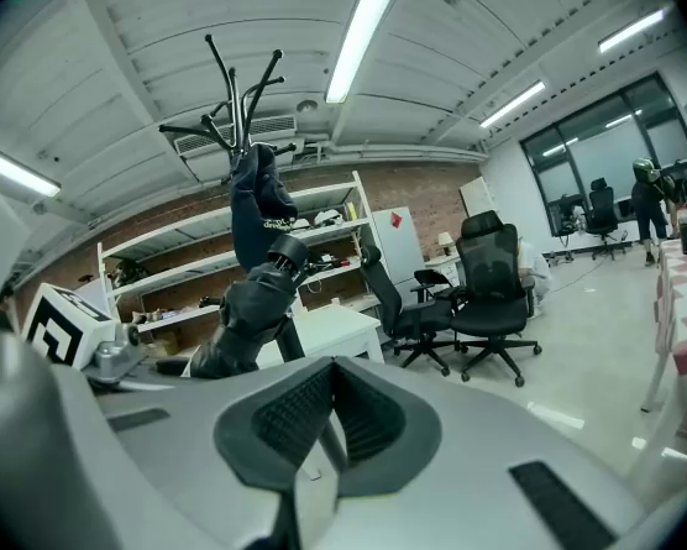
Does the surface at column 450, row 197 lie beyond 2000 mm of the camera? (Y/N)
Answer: Y
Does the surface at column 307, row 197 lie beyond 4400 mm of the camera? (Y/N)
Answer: N
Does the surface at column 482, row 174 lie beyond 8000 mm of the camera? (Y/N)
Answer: N
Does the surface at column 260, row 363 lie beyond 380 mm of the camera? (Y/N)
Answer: Y
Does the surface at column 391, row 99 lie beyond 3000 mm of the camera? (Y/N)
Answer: N
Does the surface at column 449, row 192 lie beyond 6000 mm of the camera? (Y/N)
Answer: N
